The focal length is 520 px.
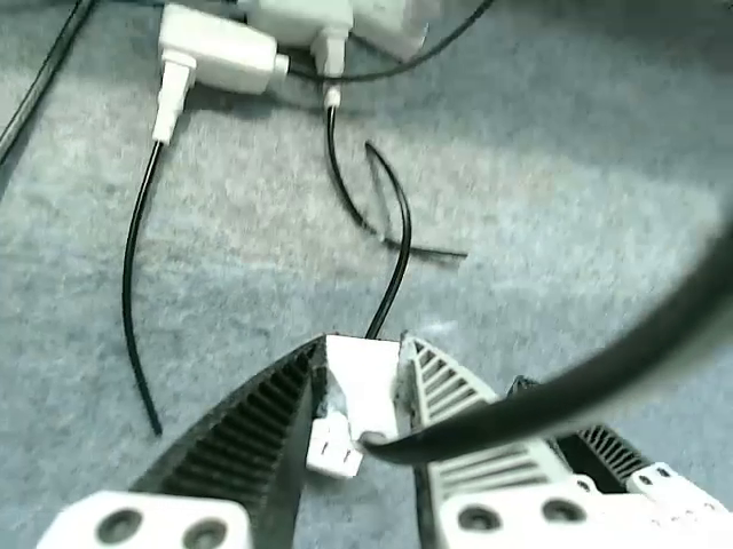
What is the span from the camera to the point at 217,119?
0.250 meters

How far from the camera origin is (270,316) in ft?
0.811

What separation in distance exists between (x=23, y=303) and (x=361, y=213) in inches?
6.20

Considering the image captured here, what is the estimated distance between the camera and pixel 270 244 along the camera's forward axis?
0.252m

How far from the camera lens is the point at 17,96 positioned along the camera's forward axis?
8.39 inches

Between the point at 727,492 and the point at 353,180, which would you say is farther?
the point at 727,492

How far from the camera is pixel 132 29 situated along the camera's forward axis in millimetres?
239

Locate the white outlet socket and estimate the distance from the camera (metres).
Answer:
[357,390], 0.122 metres

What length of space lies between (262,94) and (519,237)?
0.176 metres

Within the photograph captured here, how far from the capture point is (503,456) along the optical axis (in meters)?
0.087

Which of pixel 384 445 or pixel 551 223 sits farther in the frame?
pixel 551 223

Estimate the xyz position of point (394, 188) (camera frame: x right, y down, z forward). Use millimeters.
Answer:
(15, -48, 282)

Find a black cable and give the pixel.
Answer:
(389, 287)

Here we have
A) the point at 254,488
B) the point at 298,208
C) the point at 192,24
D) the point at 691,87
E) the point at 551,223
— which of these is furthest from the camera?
the point at 691,87

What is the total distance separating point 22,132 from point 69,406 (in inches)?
4.46

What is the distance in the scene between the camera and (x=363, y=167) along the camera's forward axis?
0.283 m

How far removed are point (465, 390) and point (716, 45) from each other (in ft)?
1.792

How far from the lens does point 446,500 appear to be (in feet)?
0.261

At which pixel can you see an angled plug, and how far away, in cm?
[219,63], 23.0 cm

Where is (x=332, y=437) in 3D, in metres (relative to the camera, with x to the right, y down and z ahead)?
(-0.016, 0.073, 0.233)
